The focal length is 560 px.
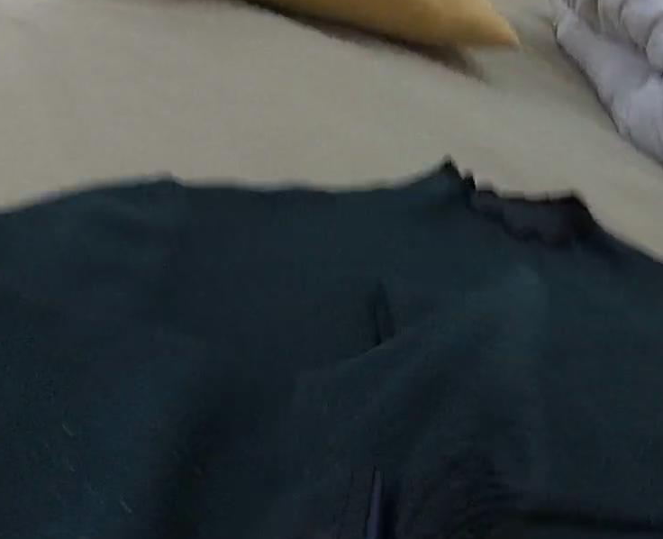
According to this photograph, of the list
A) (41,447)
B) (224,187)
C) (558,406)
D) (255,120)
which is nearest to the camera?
(41,447)

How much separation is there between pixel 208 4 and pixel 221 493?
493 millimetres

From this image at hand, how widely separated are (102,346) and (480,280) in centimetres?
17.6

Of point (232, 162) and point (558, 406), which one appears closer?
point (558, 406)

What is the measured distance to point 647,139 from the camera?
1.730ft

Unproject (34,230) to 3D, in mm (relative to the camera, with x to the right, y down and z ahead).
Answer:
(-127, -20, 214)

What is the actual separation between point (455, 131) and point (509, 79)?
223 mm

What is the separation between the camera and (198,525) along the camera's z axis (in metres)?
0.141

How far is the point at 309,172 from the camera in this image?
310mm

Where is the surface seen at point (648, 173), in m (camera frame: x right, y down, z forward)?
(0.313, -0.105, 0.490)

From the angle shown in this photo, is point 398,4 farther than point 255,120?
Yes

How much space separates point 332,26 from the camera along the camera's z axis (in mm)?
540

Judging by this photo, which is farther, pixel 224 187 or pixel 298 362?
pixel 224 187

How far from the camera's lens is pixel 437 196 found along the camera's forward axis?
0.308 m

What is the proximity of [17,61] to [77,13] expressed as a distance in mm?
115

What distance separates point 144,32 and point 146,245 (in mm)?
278

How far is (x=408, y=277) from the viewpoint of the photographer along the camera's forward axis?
0.825 feet

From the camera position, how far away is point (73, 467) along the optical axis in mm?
143

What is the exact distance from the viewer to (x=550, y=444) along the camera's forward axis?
19.7 cm

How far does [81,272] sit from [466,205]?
20.9 cm

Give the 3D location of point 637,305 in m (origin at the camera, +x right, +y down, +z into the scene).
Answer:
(0.177, 0.018, 0.290)

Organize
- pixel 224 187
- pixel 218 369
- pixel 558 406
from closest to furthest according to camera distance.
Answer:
pixel 218 369 → pixel 558 406 → pixel 224 187

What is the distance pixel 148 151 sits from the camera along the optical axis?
0.287 metres
